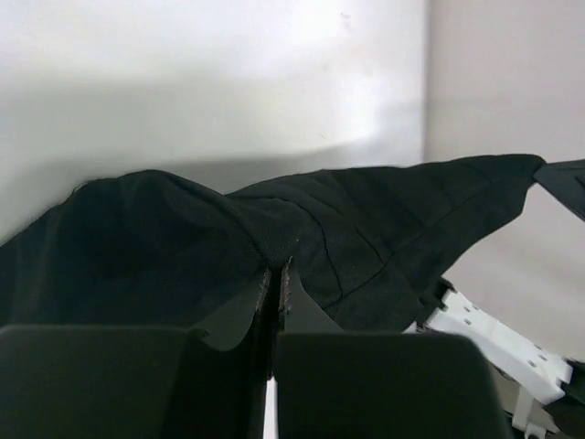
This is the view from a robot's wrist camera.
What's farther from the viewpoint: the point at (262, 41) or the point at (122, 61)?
The point at (262, 41)
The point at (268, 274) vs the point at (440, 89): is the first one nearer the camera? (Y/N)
Y
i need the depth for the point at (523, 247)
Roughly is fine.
Approx. 0.76 meters
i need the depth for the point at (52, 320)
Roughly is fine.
Approx. 0.24 meters
